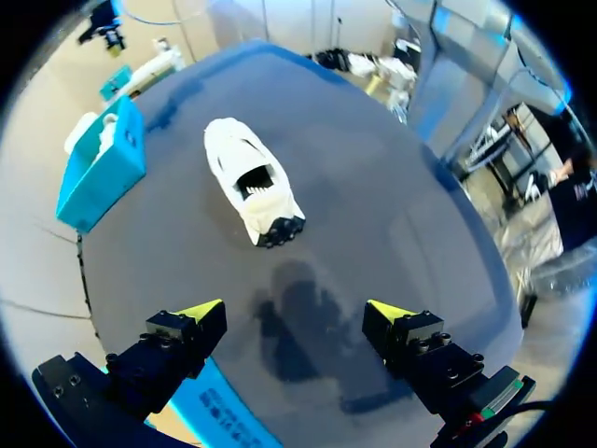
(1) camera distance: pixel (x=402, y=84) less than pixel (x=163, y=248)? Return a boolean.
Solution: false
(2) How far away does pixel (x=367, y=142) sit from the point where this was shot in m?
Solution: 0.386
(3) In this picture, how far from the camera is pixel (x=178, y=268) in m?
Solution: 0.308
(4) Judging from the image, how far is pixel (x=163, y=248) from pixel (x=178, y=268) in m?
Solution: 0.057
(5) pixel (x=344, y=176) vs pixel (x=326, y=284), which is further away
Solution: pixel (x=344, y=176)
